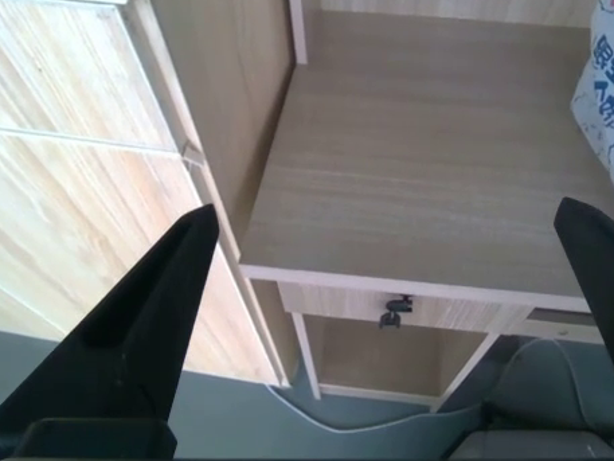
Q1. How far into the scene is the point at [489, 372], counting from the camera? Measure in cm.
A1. 104.8

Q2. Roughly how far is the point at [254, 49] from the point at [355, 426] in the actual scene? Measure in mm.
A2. 856

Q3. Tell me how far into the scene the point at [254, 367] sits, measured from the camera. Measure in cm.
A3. 93.1

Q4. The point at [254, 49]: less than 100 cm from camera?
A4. Yes.

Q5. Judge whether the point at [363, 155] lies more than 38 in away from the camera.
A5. No.

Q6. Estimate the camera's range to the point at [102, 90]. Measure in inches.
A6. 13.5

